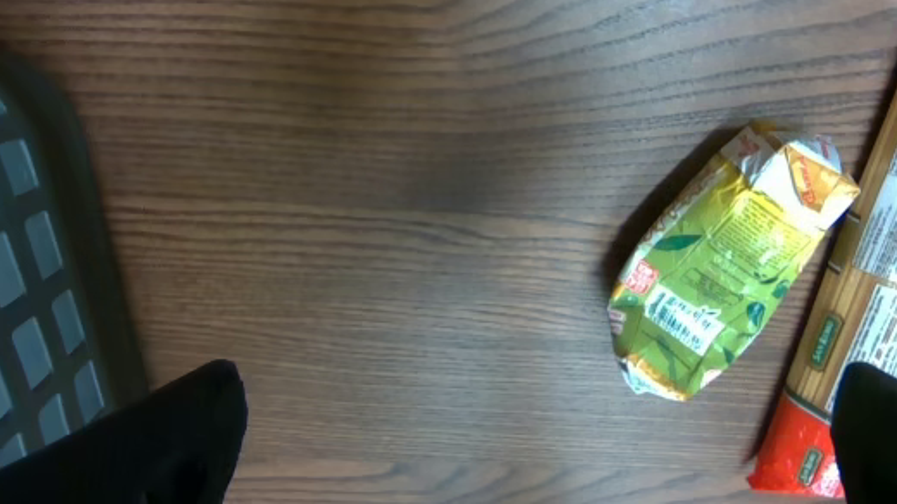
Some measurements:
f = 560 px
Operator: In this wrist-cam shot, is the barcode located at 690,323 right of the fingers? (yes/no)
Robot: yes
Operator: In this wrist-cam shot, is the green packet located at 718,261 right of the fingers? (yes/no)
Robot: yes
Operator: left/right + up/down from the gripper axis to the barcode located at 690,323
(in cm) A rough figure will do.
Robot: Aligning the claw with the barcode located at 690,323 in the tool frame takes 8 cm to the right and 10 cm down.
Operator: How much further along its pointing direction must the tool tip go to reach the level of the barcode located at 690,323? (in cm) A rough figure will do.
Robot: 14 cm from the fingertips.
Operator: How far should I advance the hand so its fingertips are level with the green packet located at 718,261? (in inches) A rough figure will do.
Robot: I'd say 5 in.
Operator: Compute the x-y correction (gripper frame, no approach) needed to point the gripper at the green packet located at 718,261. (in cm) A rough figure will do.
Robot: Move 8 cm to the right and 6 cm down.
